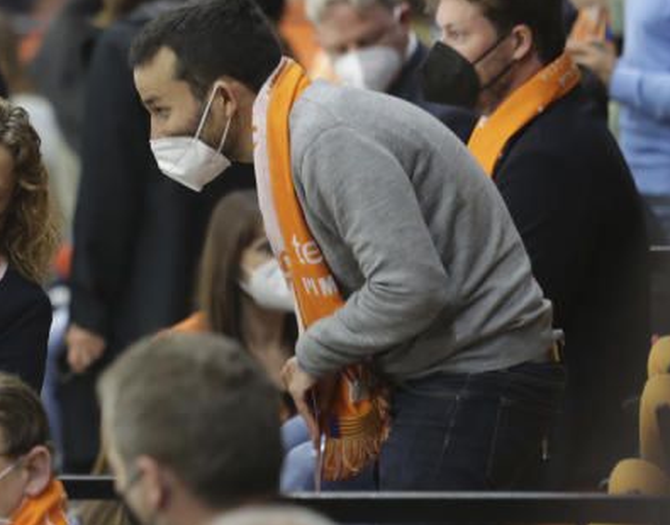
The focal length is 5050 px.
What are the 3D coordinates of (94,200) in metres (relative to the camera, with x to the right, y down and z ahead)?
(-0.64, -0.16, 13.39)

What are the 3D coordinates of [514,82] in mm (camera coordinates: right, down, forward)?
(374, -376, 10529)

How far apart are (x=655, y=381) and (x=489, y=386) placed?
0.90 meters

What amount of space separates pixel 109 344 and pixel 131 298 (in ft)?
0.45

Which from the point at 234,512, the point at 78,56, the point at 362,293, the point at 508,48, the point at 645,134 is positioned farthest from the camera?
the point at 78,56

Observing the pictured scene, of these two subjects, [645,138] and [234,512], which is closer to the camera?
[234,512]

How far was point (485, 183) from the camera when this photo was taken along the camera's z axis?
913 cm

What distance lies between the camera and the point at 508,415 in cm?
921

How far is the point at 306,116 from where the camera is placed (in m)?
8.86

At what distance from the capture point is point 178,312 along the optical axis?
1348cm

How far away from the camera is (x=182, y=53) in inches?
353

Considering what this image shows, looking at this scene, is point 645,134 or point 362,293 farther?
point 645,134

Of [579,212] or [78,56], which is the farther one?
[78,56]

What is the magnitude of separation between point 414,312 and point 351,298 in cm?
16

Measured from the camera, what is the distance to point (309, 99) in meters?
8.89

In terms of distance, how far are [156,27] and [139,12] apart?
170 inches

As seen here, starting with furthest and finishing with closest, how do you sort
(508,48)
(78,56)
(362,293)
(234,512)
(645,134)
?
(78,56) → (645,134) → (508,48) → (362,293) → (234,512)

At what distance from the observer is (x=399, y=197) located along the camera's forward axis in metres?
8.81

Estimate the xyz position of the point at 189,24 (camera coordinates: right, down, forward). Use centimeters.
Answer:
(-26, -42, 895)

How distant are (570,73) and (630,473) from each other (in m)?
1.65

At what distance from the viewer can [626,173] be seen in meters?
10.5

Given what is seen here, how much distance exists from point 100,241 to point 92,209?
0.29ft

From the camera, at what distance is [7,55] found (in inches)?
623
